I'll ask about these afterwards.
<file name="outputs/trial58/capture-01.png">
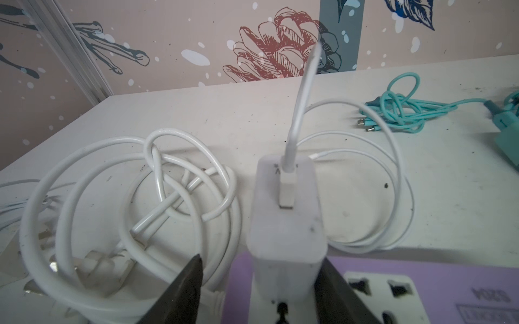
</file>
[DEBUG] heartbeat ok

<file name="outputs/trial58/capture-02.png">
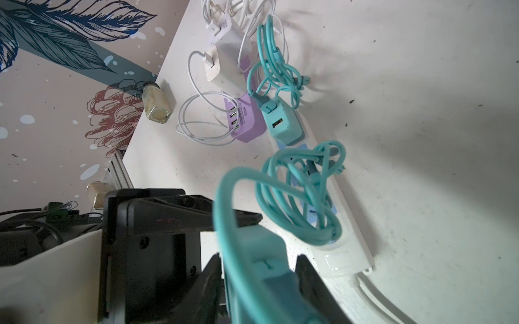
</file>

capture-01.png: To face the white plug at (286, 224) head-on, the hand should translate 1.0 centimetres right and 3.8 centimetres up.
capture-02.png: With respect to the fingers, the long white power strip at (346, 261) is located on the right.
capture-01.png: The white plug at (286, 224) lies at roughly 6.7 centimetres from the camera.
